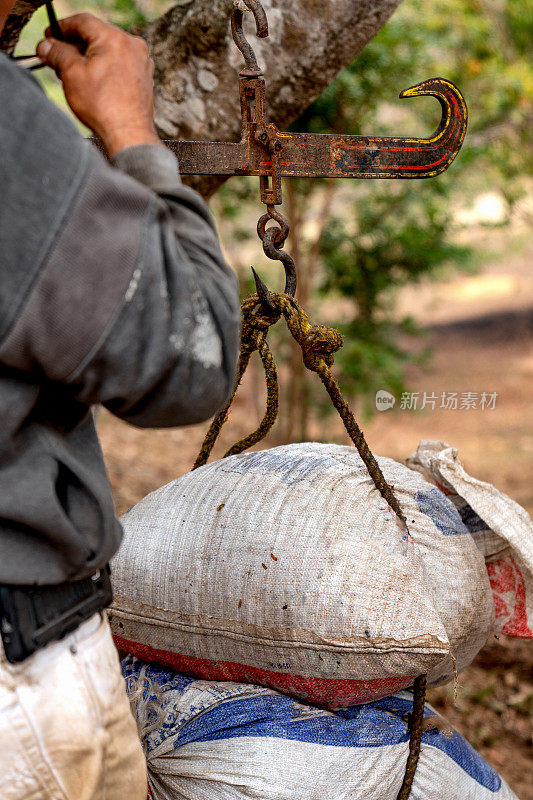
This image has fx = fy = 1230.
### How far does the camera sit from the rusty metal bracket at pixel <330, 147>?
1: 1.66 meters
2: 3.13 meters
1: 1.66 meters

